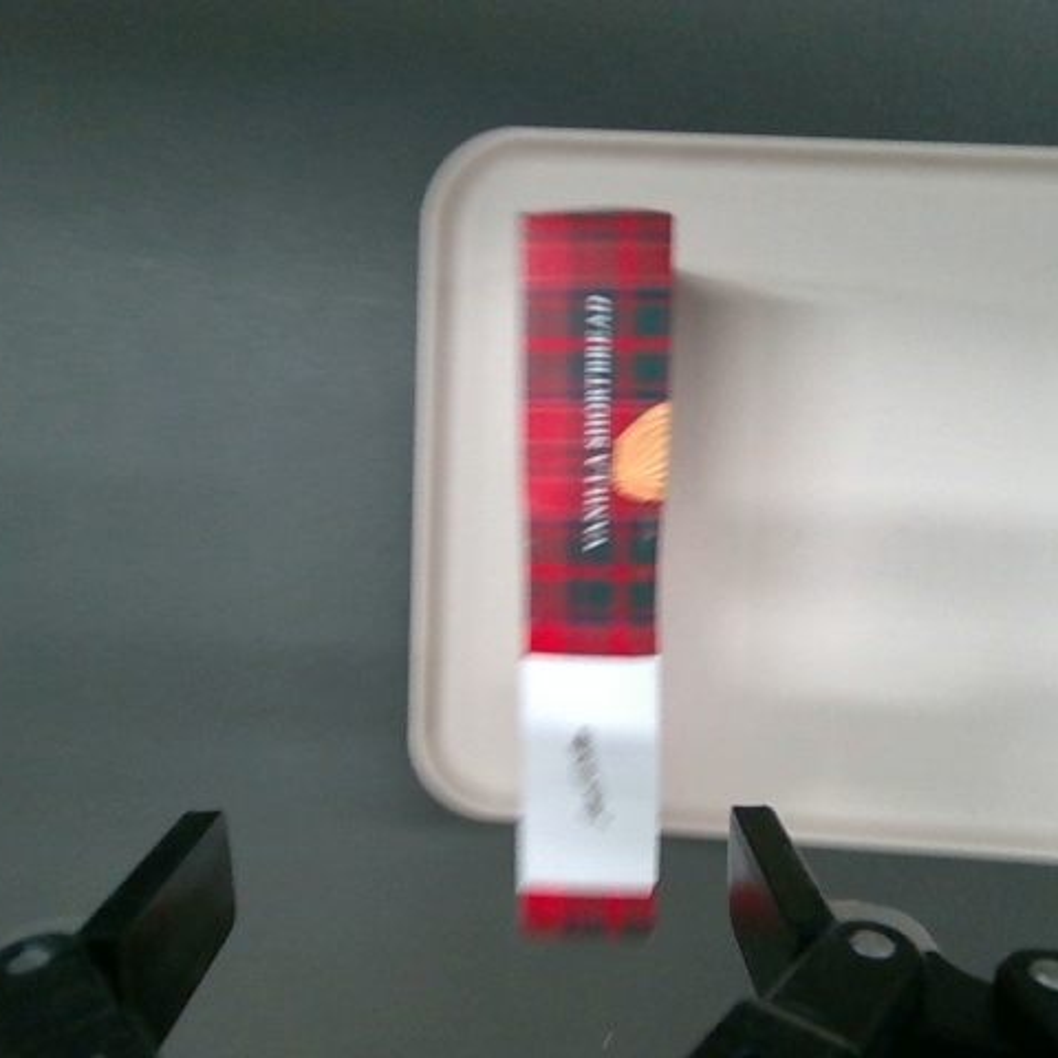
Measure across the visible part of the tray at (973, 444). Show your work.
Actual span ≈ 27.3 cm
Edge pixels: (817, 843), (843, 141)
Apparent span = sqrt((843 - 817)^2 + (843 - 141)^2) = 702 px
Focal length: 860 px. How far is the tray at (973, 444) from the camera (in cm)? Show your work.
Distance from the camera = focal length * actual span / apparent span = 860 * 27.3 / 702 = 33.4 cm
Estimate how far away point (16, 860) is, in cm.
38.1
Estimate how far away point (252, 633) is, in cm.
35.6
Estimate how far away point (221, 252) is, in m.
0.331
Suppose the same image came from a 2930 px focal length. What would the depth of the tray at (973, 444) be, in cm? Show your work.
Distance from the camera = focal length * actual span / apparent span = 2930 * 27.3 / 702 = 113.9 cm
